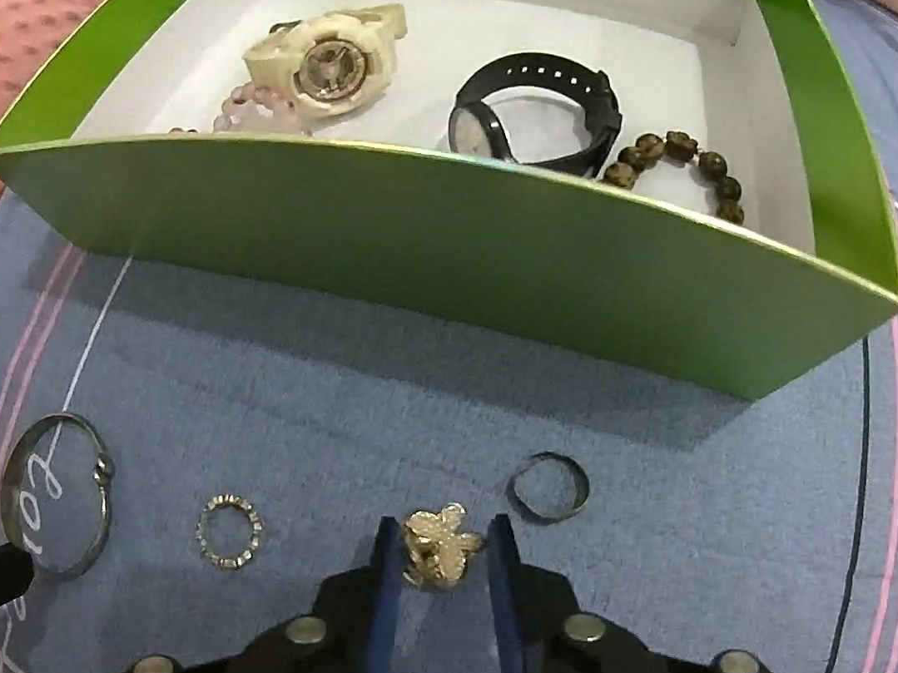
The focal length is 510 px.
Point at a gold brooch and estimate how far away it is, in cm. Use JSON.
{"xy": [438, 549], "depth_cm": 12.8}
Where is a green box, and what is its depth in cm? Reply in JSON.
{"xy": [526, 252], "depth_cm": 10.9}
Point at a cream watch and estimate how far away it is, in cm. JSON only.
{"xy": [331, 61], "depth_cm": 15.7}
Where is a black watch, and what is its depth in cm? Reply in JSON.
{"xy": [475, 128], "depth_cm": 13.8}
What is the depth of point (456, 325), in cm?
15.5
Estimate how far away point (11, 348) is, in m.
0.165
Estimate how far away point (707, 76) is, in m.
0.182
